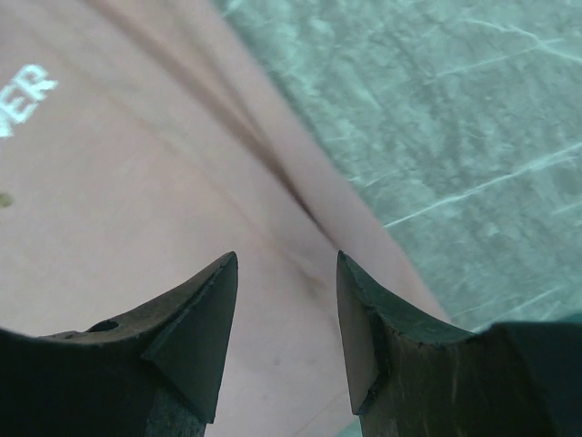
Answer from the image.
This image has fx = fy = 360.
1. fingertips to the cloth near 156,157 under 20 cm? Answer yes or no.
yes
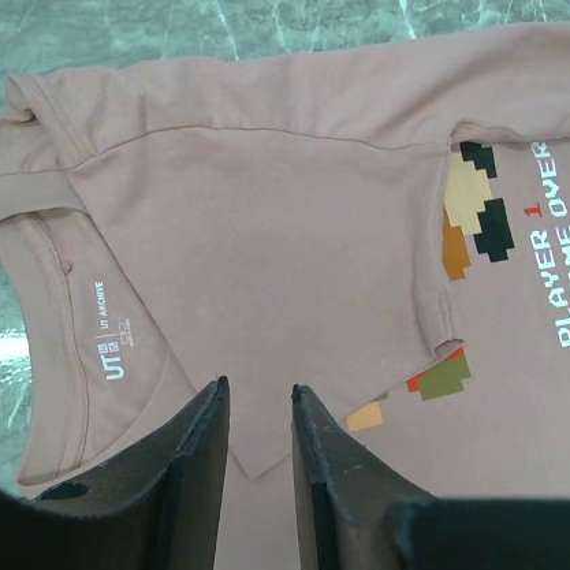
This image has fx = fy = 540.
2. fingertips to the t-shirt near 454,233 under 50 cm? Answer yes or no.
yes
